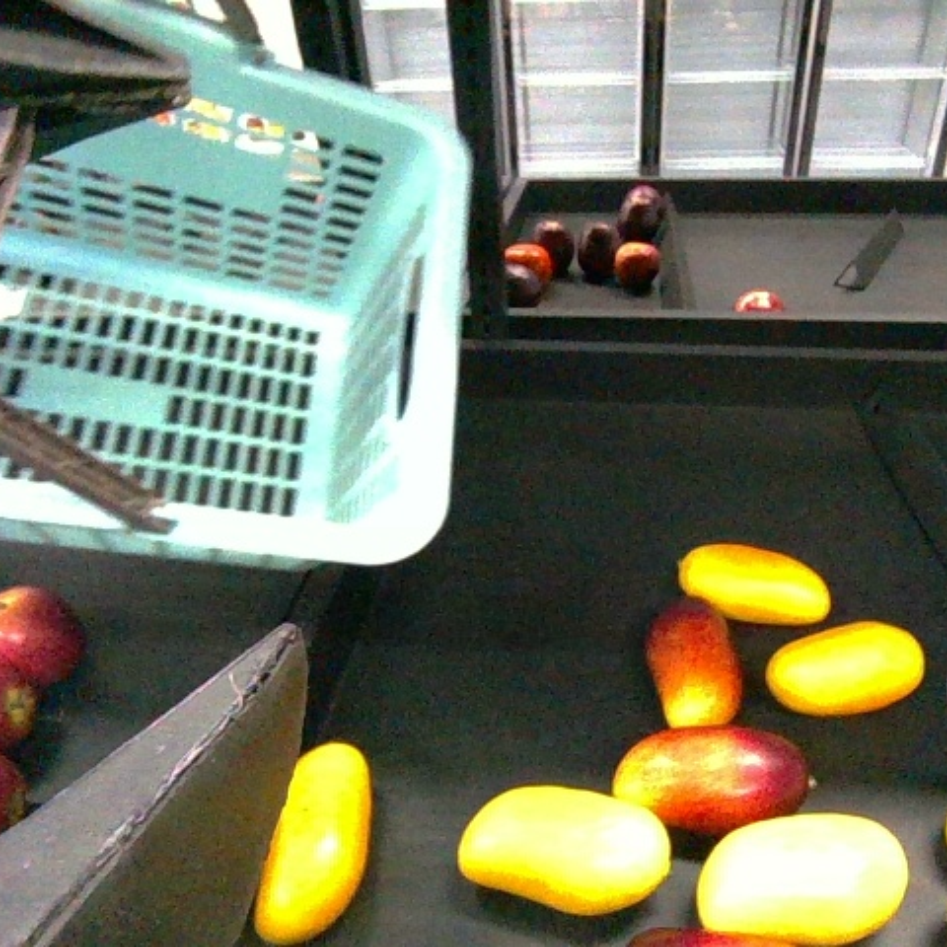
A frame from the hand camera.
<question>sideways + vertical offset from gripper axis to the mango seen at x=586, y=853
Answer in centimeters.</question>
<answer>Go 0.5 cm right and 33.5 cm down.</answer>
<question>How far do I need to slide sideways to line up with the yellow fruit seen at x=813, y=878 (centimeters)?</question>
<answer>12.9 cm right, approximately.</answer>
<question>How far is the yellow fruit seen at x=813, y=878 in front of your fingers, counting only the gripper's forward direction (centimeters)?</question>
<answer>18.7 cm along the approach axis.</answer>
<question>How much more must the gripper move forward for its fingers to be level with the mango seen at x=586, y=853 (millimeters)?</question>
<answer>Close to 204 mm.</answer>
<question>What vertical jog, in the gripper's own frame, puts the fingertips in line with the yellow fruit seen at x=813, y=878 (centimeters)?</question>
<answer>It's 33.3 cm down in the gripper's frame.</answer>
